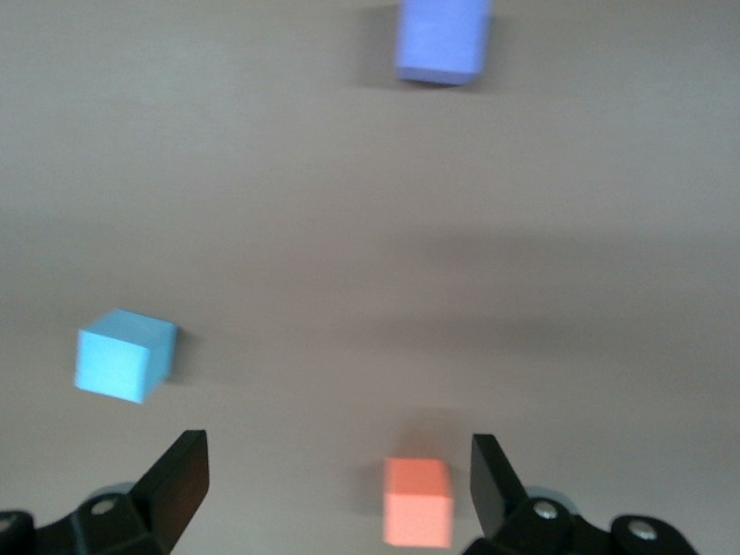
1. how wide is the blue block at (127, 347), more than 100 millimeters? Reply YES or NO.
NO
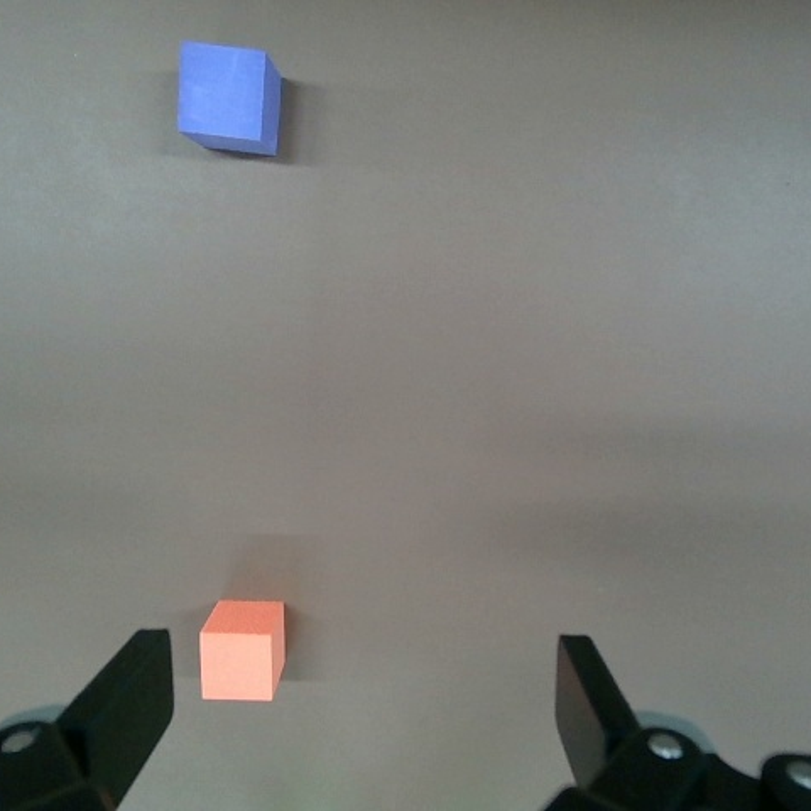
2. how wide is the orange block at (242, 637), more than 49 millimeters? Reply YES or NO.
YES
